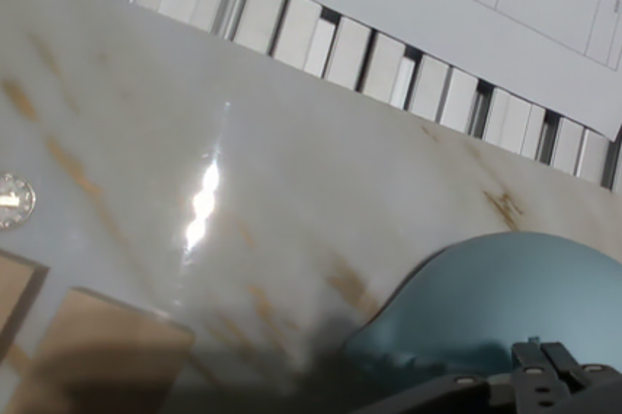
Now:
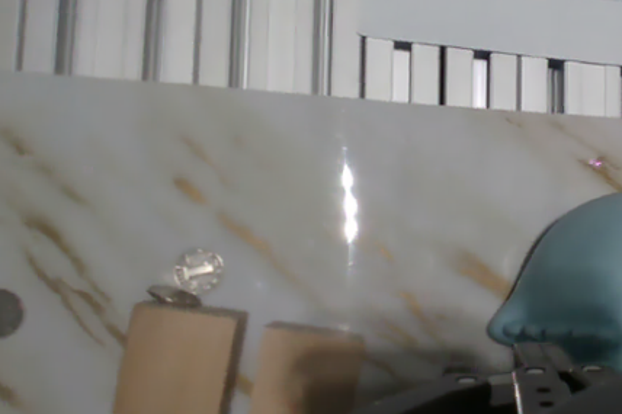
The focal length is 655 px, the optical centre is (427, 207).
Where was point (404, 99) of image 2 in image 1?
[317, 73]
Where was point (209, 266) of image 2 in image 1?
[16, 199]
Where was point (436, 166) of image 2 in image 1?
[333, 156]
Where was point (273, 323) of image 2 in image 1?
[80, 288]
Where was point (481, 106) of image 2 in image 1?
[399, 107]
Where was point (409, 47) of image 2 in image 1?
[337, 19]
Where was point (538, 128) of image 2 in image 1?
[453, 148]
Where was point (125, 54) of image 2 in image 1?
out of view
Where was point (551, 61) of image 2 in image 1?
[481, 83]
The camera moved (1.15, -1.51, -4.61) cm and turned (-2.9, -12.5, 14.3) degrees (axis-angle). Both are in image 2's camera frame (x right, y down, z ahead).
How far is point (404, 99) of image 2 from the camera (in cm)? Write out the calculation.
In image 1: (317, 73)
Lens distortion: small
With the camera's turn undone = (317, 73) rotated by (2.9, 12.5, -14.3) degrees = (426, 55)
Shift in y = 55 − 99 = -44 px
Pixels from centre = 55 − 207 = -152 px
Depth = (focal length × move down − pixels from centre × move ahead) ÷ shift = (655 × (-1.51) − (-152) × (-4.61)) ÷ (-44) = (-989.05 − 700.72) ÷ (-44) = -1689.77 ÷ (-44) = 38.4 cm
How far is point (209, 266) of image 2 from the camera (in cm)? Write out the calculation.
In image 1: (16, 199)
Lens distortion: small
With the camera's turn undone = (16, 199) rotated by (2.9, 12.5, -14.3) degrees = (198, 243)
Shift in y = 243 − 266 = -23 px
Pixels from centre = 243 − 207 = 36 px
Depth = (focal length × move down − pixels from centre × move ahead) ÷ shift = (655 × (-1.51) − 36 × (-4.61)) ÷ (-23) = (-989.05 − (-165.96)) ÷ (-23) = -823.09 ÷ (-23) = 35.8 cm
